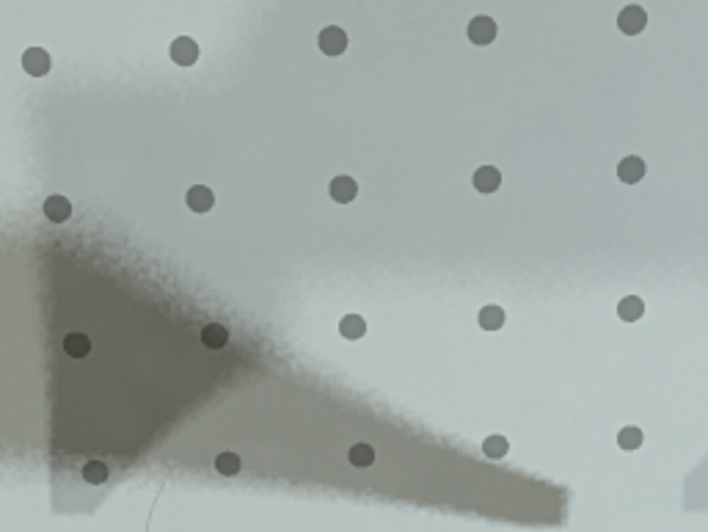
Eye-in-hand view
depth at pixel (x=263, y=31) = 15.2 centimetres
true distance pixel (x=320, y=453) to pixel (x=519, y=208) = 4.8 centimetres
pixel (x=235, y=1) z distance from camera = 15.1 centimetres
pixel (x=216, y=337) observed depth = 16.2 centimetres
pixel (x=519, y=208) observed depth = 15.8 centimetres
estimated depth of pixel (x=320, y=453) = 16.6 centimetres
